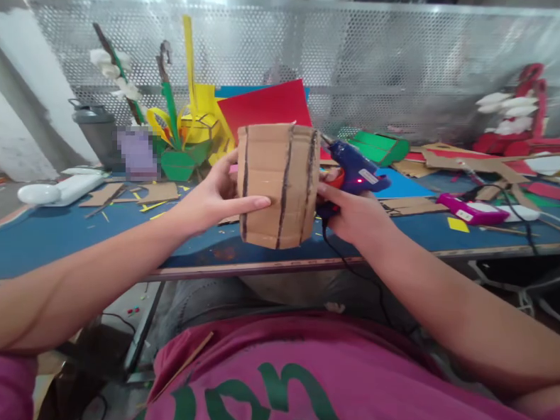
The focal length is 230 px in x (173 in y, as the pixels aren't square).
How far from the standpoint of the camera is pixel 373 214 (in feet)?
0.938

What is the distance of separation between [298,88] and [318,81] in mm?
1752

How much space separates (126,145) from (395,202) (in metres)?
0.627

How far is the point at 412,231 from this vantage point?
42.0 cm

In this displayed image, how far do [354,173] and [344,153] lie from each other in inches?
1.36

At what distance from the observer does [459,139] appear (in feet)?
3.075

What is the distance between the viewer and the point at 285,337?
305 mm

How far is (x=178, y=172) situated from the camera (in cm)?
51.9

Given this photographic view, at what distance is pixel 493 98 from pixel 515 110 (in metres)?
0.080

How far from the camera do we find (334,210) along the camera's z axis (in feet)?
1.012

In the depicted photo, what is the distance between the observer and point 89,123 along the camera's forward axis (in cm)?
52.9

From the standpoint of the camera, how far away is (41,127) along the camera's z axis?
169.5cm

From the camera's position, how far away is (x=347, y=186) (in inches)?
11.80

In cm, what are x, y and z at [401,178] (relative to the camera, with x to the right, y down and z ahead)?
(31.2, -11.0, 61.5)

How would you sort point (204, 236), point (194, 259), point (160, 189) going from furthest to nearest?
point (160, 189) > point (204, 236) > point (194, 259)

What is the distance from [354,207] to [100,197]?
1.632 feet

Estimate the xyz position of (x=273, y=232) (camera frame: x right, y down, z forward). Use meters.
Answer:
(-0.008, 0.034, 0.260)

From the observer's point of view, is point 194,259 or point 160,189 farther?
point 160,189

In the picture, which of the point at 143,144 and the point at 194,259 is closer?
the point at 194,259

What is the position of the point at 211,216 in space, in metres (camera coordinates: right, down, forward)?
(-0.076, 0.009, 0.248)

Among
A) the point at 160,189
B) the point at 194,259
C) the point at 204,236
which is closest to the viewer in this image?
the point at 194,259

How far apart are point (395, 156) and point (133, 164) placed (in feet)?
2.286
